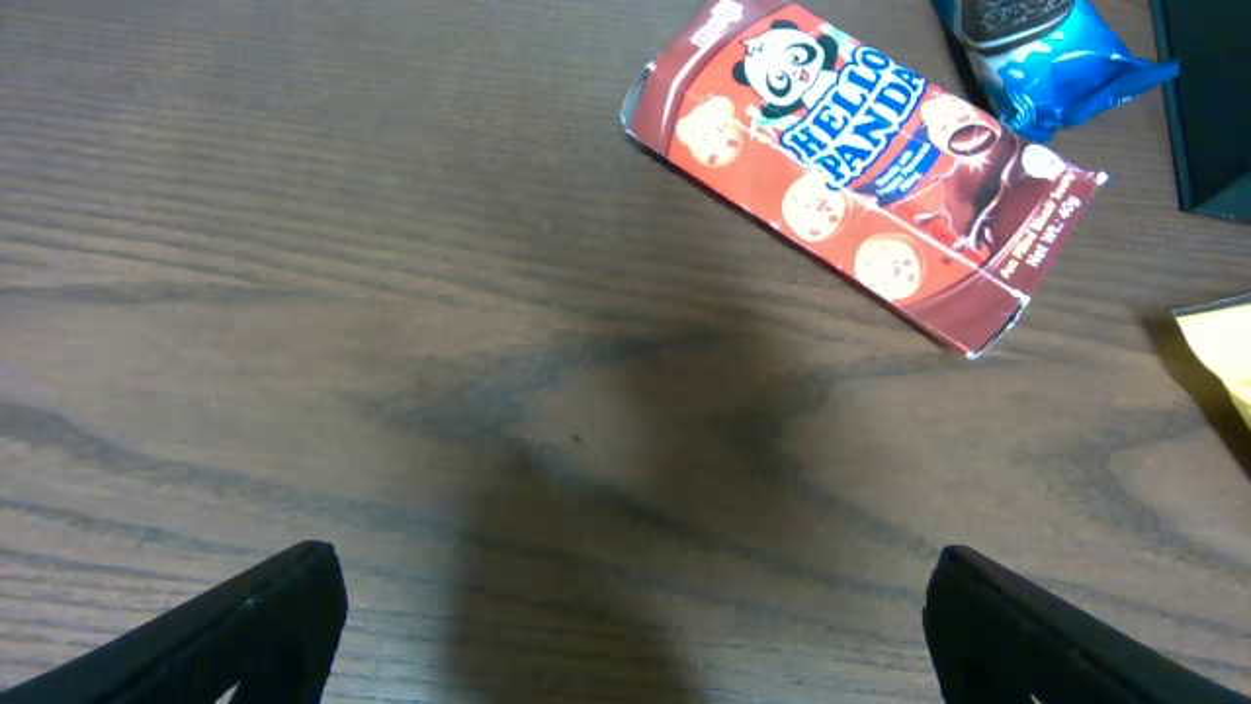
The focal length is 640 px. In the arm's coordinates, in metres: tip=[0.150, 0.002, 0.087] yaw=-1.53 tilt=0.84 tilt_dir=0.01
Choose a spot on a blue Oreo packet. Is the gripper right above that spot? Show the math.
Blue Oreo packet: at (1058, 69)
Going straight down, the gripper lands at: (613, 594)
Gap right in the picture: about 0.153 m
Gap up in the picture: about 0.175 m
Picture right, in the arm's axes = (cos(yaw), sin(yaw)) = (cos(-1.53), sin(-1.53)) = (0.041, -0.999)
Picture up, in the arm's axes = (-sin(yaw), cos(yaw)) = (0.999, 0.041)
Move = gap right * picture right + gap up * picture up = 0.153 * (0.041, -0.999) + 0.175 * (0.999, 0.041) = (0.181, -0.146) m
Goal = tip + move = (0.150, 0.002) + (0.181, -0.146) = (0.331, -0.144) m
Length of the move = sqrt(0.181^2 + (-0.146)^2) = 0.233 m
Lined up (within 0.02 m)? 0.233 >= 0.02, so no
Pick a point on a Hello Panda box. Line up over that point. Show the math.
Hello Panda box: at (923, 198)
Going straight down, the gripper lands at: (613, 594)
Gap right in the picture: about 0.093 m
Gap up in the picture: about 0.114 m
Picture right, in the arm's axes = (cos(yaw), sin(yaw)) = (cos(-1.53), sin(-1.53)) = (0.041, -0.999)
Picture up, in the arm's axes = (-sin(yaw), cos(yaw)) = (0.999, 0.041)
Move = gap right * picture right + gap up * picture up = 0.093 * (0.041, -0.999) + 0.114 * (0.999, 0.041) = (0.118, -0.088) m
Goal = tip + move = (0.150, 0.002) + (0.118, -0.088) = (0.268, -0.086) m
Length of the move = sqrt(0.118^2 + (-0.088)^2) = 0.147 m
Lined up before moving (within 0.02 m)? 0.147 >= 0.02, so no
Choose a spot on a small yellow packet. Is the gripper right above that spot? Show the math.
Small yellow packet: at (1214, 323)
Going straight down, the gripper lands at: (613, 594)
Gap right in the picture: about 0.198 m
Gap up in the picture: about 0.086 m
Picture right, in the arm's axes = (cos(yaw), sin(yaw)) = (cos(-1.53), sin(-1.53)) = (0.041, -0.999)
Picture up, in the arm's axes = (-sin(yaw), cos(yaw)) = (0.999, 0.041)
Move = gap right * picture right + gap up * picture up = 0.198 * (0.041, -0.999) + 0.086 * (0.999, 0.041) = (0.094, -0.194) m
Goal = tip + move = (0.150, 0.002) + (0.094, -0.194) = (0.244, -0.192) m
Length of the move = sqrt(0.094^2 + (-0.194)^2) = 0.216 m
Lined up (within 0.02 m)? 0.216 >= 0.02, so no
